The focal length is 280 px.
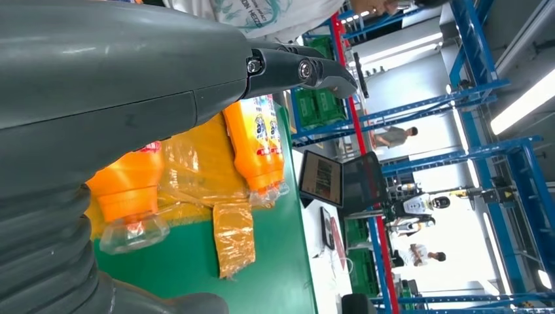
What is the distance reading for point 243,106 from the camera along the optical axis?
20.30 inches

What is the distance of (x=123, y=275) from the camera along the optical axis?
30.7cm
